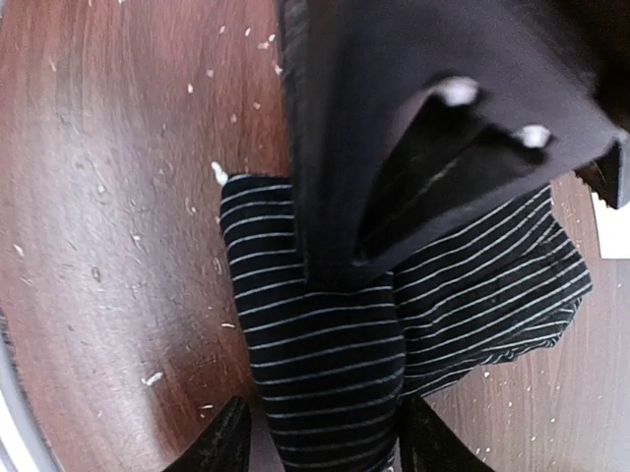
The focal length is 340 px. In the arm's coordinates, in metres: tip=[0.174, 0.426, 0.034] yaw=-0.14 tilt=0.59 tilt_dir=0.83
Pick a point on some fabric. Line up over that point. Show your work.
Fabric: at (486, 295)
Spot straight below the gripper: (324, 413)
Error right in the picture ≈ 0.060 m
Error up in the picture ≈ 0.032 m
Picture right, in the arm's axes = (cos(yaw), sin(yaw)) = (cos(-0.14), sin(-0.14)) = (0.990, -0.140)
Picture up, in the arm's axes = (-sin(yaw), cos(yaw)) = (0.140, 0.990)
Move = error right × picture right + error up × picture up = 0.060 × (0.990, -0.140) + 0.032 × (0.140, 0.990) = (0.064, 0.023) m
New position = tip + move = (0.174, 0.426) + (0.064, 0.023) = (0.238, 0.449) m
Distance to move = √(0.064² + 0.023²) = 0.068 m
Lined up to begin with (within 0.02 m)? 0.068 ≥ 0.02, so no
